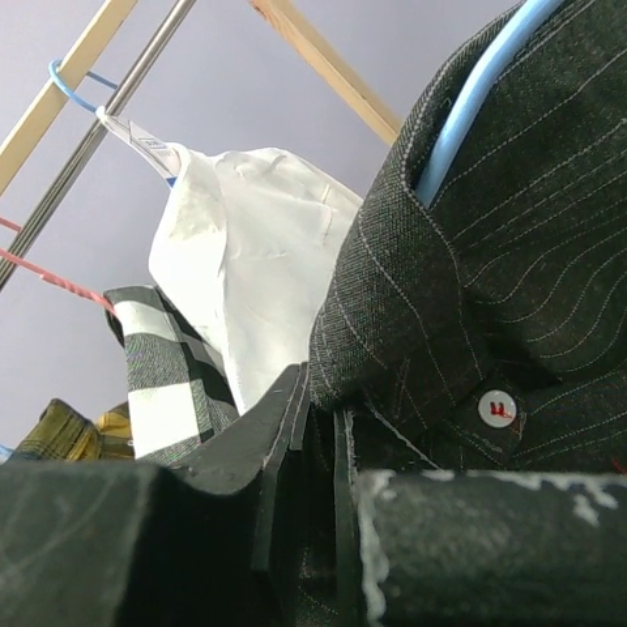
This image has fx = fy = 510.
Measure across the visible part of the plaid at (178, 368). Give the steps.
Physical span ≈ 5.4 cm
Endpoints: (128, 379), (214, 362)
Span in pixels = √((214 − 128)² + (379 − 362)²) = 88 px
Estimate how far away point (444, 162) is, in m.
0.093
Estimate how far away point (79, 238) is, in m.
0.580
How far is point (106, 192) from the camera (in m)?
0.570
